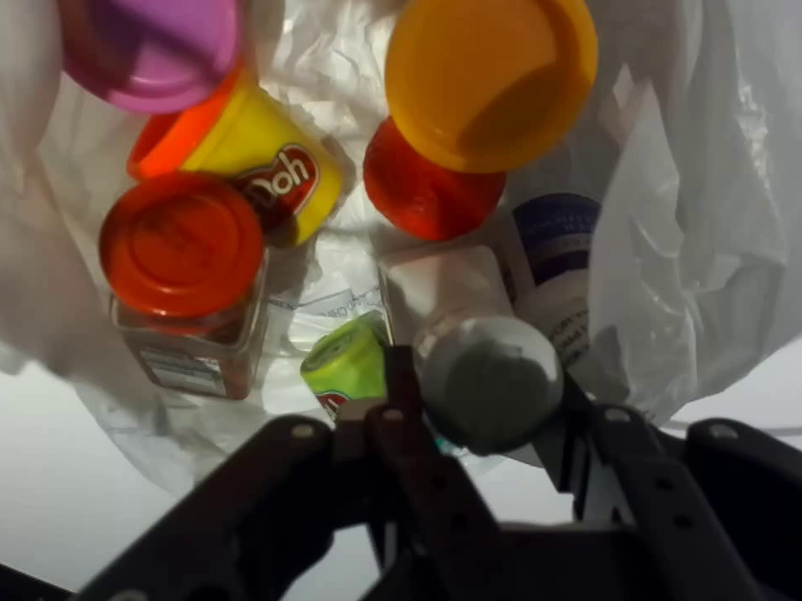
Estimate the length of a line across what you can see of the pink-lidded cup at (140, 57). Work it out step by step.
Physical size ~ 4.3 cm
Opposite edges: (63, 57), (236, 57)
Size in the image = 236 - 63 = 173 px
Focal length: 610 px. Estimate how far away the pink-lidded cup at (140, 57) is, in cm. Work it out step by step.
Depth = focal length * physical size / size in the image = 610 * 4.3 / 173 = 15.2 cm
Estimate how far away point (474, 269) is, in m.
0.178
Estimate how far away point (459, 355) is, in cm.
13.6
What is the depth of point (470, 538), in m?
0.084
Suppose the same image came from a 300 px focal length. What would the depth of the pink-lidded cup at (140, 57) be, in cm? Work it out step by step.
Depth = focal length * physical size / size in the image = 300 * 4.3 / 173 = 7.5 cm
